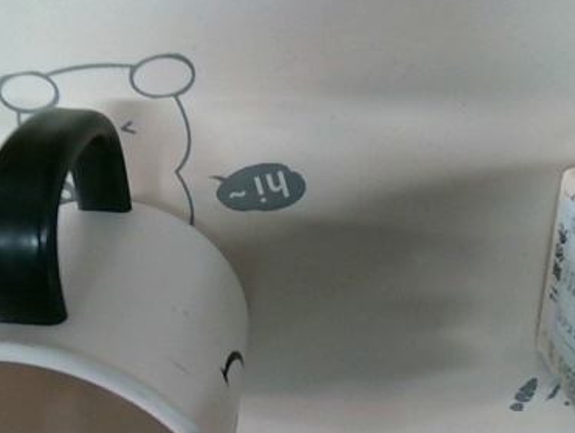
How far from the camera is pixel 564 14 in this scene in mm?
170

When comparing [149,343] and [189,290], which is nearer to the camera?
[149,343]

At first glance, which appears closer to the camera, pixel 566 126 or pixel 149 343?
pixel 149 343

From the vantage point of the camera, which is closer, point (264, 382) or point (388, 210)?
point (388, 210)

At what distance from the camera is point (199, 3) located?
0.560ft

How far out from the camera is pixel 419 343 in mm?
218

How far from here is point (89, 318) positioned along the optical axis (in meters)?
0.130

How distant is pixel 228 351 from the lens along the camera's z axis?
16.1 centimetres

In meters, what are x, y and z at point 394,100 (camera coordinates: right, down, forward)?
(0.031, -0.034, 0.181)

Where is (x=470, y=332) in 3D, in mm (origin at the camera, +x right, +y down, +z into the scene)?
(66, 42, 216)

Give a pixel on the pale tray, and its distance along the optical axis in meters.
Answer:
[394,89], 0.180 meters

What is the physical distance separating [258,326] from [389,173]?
73 mm

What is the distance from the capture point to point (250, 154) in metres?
0.189

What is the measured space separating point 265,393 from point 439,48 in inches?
5.39

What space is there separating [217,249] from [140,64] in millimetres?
61

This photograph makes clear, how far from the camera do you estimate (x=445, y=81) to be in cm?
17.9

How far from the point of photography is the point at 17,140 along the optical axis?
5.10 inches

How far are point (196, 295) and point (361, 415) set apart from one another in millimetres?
107

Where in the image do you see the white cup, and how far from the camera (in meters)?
(84, 367), 0.117 meters
